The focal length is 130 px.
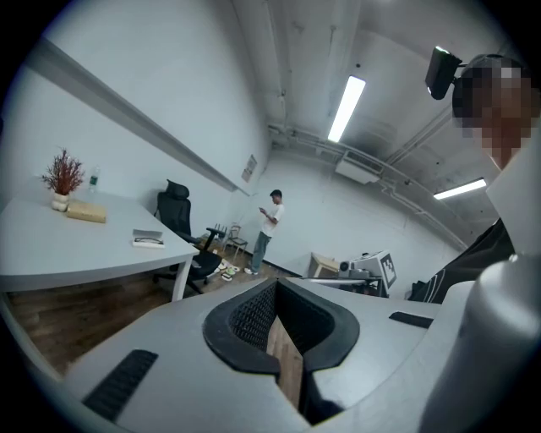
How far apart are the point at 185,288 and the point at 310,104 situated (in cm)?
329.1

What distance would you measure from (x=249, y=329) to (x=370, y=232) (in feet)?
12.218

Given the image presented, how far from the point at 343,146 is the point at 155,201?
358.4cm

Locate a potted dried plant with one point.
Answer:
[62,178]

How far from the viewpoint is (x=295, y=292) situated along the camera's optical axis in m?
0.081

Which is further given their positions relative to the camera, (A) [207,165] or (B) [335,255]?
(B) [335,255]

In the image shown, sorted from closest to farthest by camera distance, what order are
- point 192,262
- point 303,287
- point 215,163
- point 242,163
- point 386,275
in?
point 303,287, point 386,275, point 192,262, point 215,163, point 242,163

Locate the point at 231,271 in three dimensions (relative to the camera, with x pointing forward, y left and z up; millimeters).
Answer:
(1985, 701, -921)

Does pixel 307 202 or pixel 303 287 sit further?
pixel 307 202

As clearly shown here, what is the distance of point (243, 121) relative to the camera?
5.895 ft

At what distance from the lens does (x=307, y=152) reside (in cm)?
326.4

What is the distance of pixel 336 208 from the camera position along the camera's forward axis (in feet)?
9.839

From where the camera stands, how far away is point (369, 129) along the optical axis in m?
1.775

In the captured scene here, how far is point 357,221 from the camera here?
2882mm

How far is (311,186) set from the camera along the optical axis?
315.3 cm

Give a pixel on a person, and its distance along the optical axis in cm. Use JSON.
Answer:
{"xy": [269, 229], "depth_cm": 241.5}

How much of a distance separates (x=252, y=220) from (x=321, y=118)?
275.5 centimetres

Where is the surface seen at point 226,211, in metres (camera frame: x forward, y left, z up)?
(2.785, 1.062, 0.094)

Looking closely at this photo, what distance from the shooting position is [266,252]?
10.246 ft
